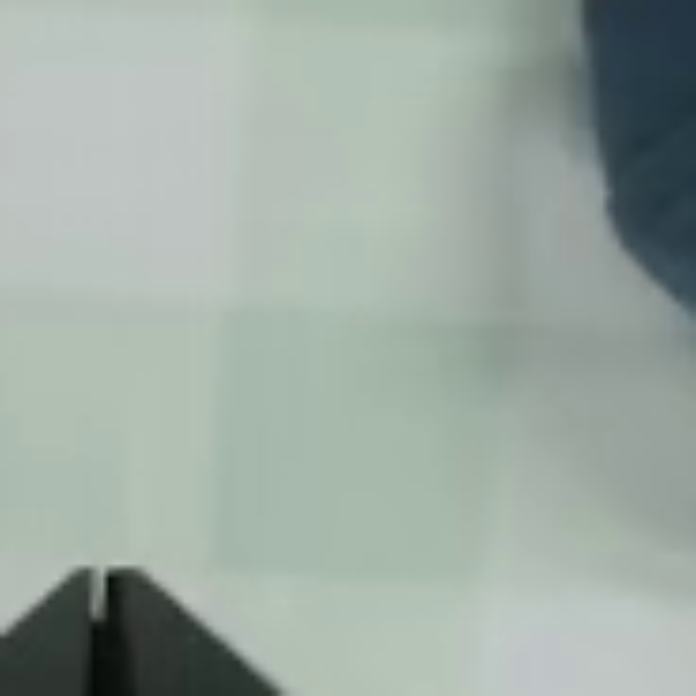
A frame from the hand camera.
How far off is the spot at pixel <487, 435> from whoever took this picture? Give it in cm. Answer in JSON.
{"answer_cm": 26.6}
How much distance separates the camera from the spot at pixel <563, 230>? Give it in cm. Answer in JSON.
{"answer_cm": 25.8}
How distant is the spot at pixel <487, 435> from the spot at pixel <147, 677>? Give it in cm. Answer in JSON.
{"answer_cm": 11.3}
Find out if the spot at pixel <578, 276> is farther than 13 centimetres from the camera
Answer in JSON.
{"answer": true}
